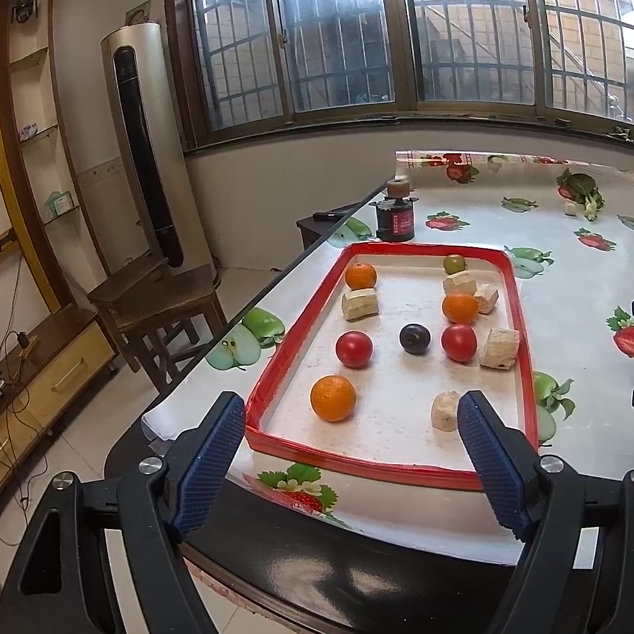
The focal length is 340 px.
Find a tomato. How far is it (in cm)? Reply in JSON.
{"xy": [354, 348], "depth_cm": 28.3}
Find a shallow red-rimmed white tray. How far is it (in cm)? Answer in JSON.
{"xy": [387, 439], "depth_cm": 23.0}
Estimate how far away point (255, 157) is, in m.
1.689
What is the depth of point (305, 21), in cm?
131.7
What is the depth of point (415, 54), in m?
1.241
